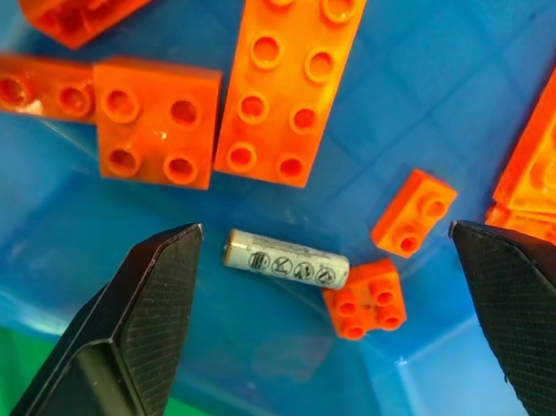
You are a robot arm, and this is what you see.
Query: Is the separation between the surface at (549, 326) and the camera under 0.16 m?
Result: Yes
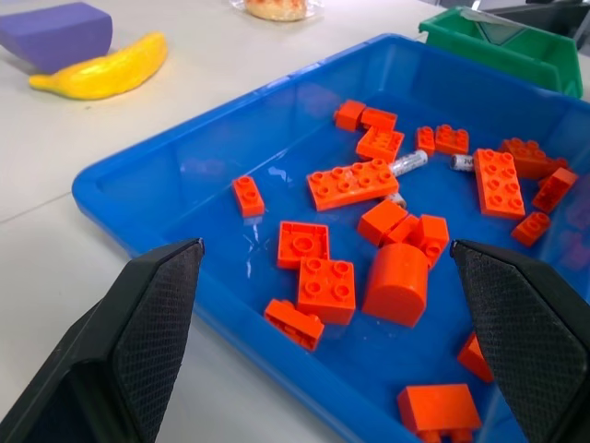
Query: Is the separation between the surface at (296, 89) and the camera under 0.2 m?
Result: No
